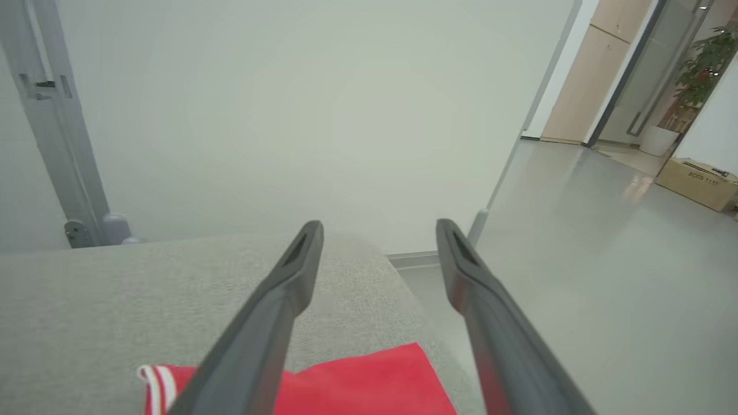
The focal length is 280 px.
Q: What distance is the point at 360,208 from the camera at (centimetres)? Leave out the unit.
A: 70.4
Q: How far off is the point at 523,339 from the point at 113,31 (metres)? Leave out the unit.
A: 0.584
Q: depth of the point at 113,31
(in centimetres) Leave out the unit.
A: 38.6
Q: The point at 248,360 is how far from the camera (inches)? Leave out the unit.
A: 2.4
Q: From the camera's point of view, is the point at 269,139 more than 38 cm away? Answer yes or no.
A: Yes.
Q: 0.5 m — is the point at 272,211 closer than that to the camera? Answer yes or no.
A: No.
